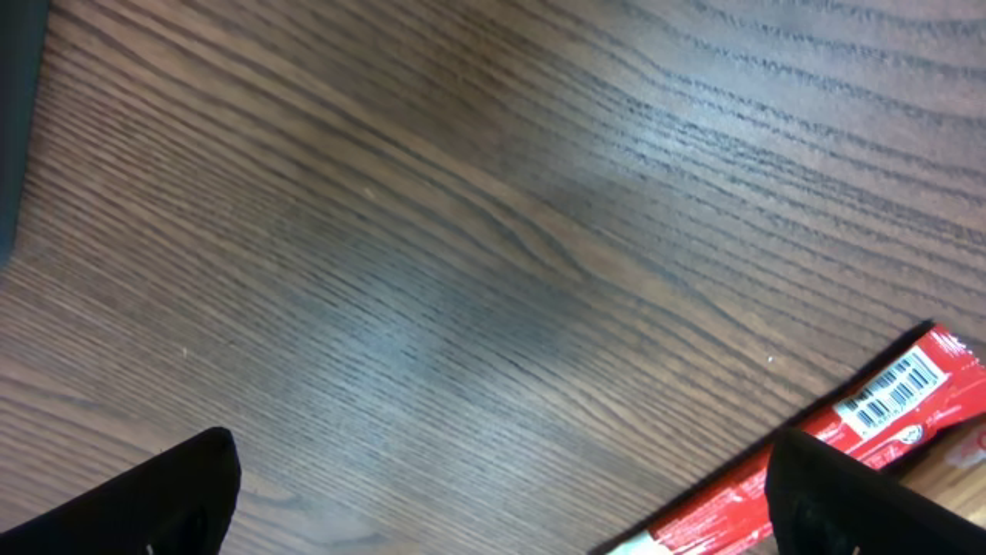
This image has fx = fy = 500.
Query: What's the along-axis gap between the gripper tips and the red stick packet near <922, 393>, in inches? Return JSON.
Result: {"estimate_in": 2.5}
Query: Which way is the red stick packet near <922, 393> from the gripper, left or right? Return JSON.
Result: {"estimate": "right"}
